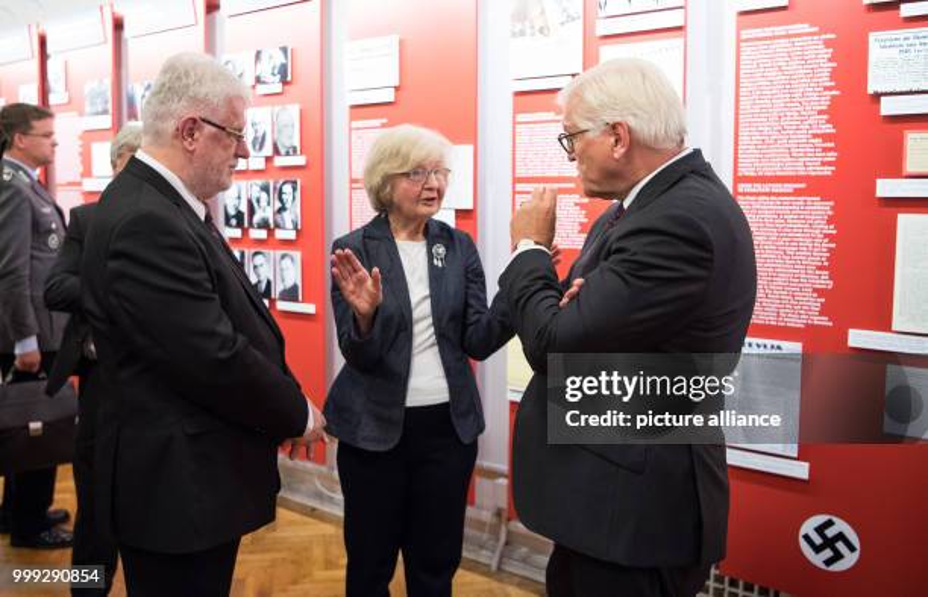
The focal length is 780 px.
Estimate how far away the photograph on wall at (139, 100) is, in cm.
538.7
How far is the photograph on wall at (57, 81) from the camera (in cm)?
603.5
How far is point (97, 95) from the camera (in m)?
5.69
